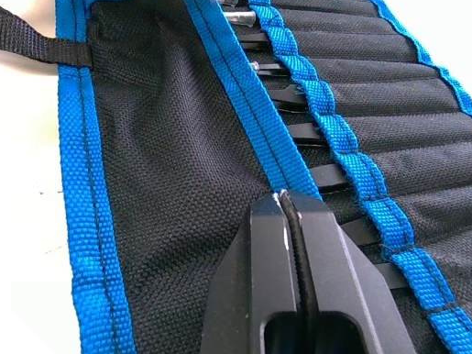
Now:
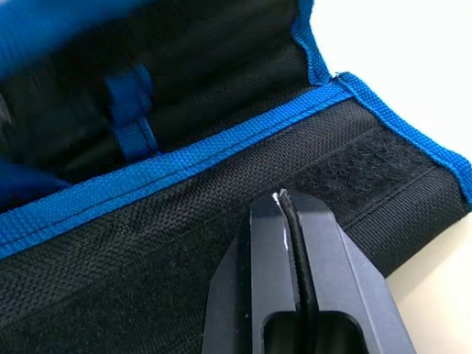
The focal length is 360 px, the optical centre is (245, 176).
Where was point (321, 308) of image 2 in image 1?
on the gripper
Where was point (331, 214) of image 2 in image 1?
on the gripper
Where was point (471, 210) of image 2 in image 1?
out of view
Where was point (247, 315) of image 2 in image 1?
on the gripper
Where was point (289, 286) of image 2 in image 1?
on the gripper
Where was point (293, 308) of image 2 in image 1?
on the gripper
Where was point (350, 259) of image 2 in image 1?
on the gripper
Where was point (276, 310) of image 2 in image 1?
on the gripper
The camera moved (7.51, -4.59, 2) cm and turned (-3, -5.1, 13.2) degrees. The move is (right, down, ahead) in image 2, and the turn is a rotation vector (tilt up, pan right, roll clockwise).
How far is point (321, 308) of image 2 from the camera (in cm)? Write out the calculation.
Match in image 1: it moves with the camera, so can't triangulate
Estimated depth: about 5.5 cm
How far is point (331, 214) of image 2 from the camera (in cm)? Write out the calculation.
Match in image 1: it moves with the camera, so can't triangulate
Estimated depth: about 7.5 cm
